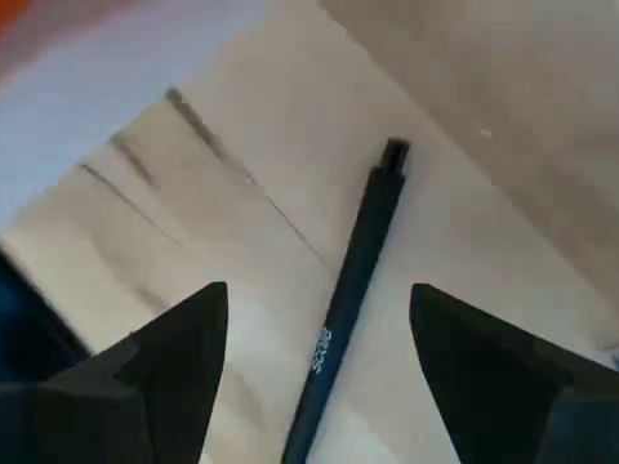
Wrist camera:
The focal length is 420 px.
> What distance lies between the thin dark pen located at x=348, y=311 and the tips of the gripper? Roughly is fine. Reply in plain English.
33 millimetres away.
